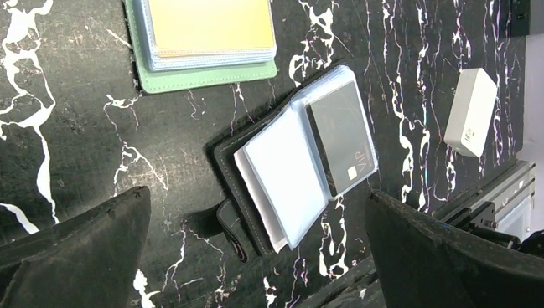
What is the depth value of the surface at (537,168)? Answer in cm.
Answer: 69.4 cm
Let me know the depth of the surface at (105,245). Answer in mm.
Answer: 106 mm
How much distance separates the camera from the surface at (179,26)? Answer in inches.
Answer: 8.2 in
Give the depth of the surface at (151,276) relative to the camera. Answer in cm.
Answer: 23.2 cm
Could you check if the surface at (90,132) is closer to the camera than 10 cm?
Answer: No
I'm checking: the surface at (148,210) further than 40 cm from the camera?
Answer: No
